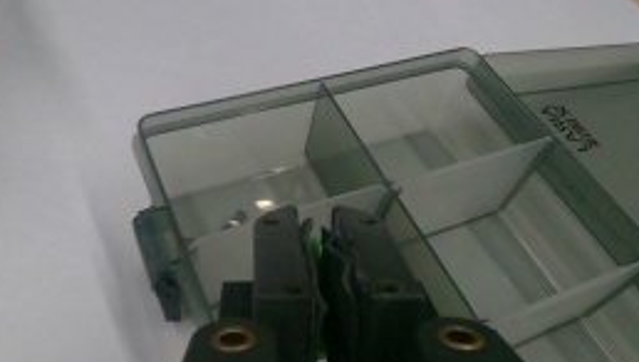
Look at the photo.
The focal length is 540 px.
Prompt: Compared to the spot at 23,328, how much farther from the lens is the spot at 481,192? Use centimeters. A rough figure will do.
Response: 4

Prompt: Is distance camera to the spot at 266,142 smaller than 50 centimeters? Answer yes or no.
Response: Yes.

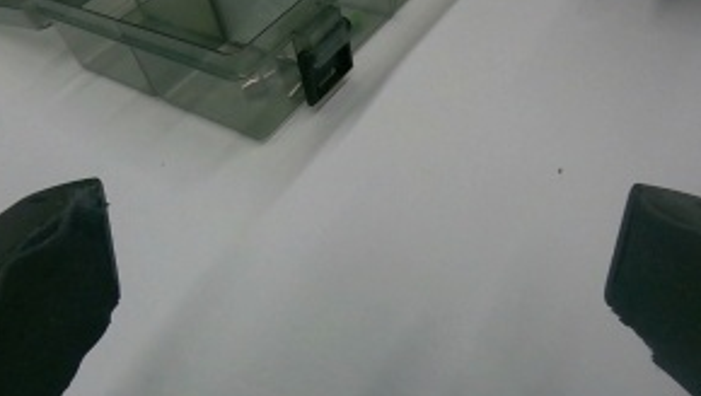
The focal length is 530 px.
Prompt: Compared to the spot at 279,49, how much farther from the lens is the spot at 209,30? Use centimeters. A rough figure will do.
Response: 6

Prompt: Is distance camera to the spot at 407,274 smaller than 25 centimeters? Answer yes or no.
Response: Yes.

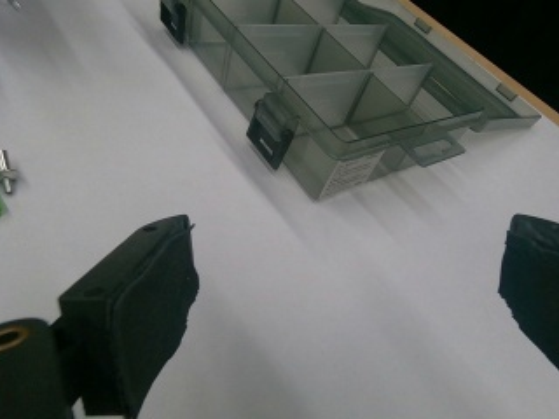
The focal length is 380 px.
Prompt: Compared to the spot at 131,400, how much farther from the lens is the spot at 533,68? Use centimeters. A rough figure will do.
Response: 160

Prompt: Is distance camera to the spot at 476,370 smaller than 10 centimeters? Answer yes or no.
Response: No.

